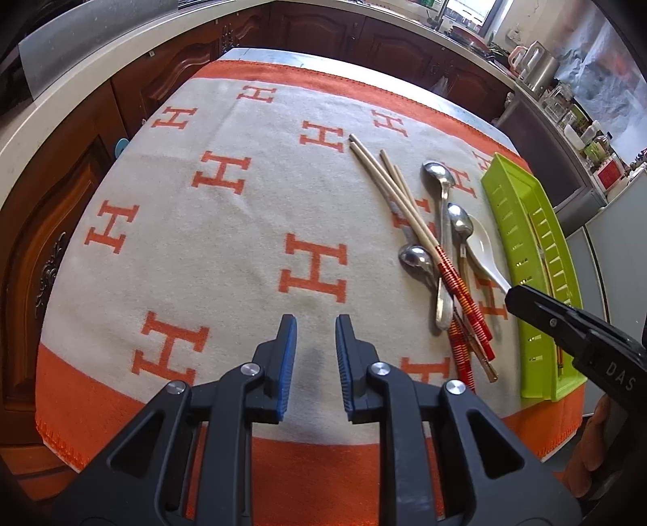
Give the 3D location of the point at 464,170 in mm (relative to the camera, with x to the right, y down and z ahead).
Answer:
(199, -114, 280)

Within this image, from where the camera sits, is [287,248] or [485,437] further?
[287,248]

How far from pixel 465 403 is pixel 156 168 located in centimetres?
26.4

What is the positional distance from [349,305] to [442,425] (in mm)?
112

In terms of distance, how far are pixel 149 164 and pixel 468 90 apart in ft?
3.97

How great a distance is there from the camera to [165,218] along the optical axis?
0.549ft

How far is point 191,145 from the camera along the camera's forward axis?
20.5cm

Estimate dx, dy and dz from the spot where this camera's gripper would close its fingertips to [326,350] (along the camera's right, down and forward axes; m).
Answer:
(0.006, 0.026, 0.020)

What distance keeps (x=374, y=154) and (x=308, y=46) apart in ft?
2.88

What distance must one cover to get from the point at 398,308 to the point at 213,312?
5.06 inches

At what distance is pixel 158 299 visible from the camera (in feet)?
0.46

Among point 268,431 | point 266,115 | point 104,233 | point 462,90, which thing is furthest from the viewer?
point 462,90

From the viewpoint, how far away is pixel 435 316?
0.578 ft

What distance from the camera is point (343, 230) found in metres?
0.19

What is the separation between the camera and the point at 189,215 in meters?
0.17

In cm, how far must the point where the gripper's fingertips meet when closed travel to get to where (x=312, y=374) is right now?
4.1

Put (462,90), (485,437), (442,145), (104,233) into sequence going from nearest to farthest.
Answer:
(485,437), (104,233), (442,145), (462,90)

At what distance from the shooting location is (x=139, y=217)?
16.3 cm

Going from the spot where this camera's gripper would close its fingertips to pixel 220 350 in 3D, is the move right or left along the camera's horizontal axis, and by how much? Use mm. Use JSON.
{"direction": "left", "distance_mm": 59}

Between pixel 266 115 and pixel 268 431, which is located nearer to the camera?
pixel 268 431

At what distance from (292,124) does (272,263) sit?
0.16m

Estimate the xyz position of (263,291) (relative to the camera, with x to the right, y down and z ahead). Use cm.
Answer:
(-3.5, 2.4, 16.0)

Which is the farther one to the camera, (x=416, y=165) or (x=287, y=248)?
(x=416, y=165)

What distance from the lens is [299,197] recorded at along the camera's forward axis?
0.20 metres

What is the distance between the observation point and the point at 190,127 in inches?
8.53

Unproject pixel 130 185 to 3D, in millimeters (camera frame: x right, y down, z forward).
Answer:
(-168, -62, 173)

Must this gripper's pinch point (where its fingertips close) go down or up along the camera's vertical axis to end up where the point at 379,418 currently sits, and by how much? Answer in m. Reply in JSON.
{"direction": "down", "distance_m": 0.019}
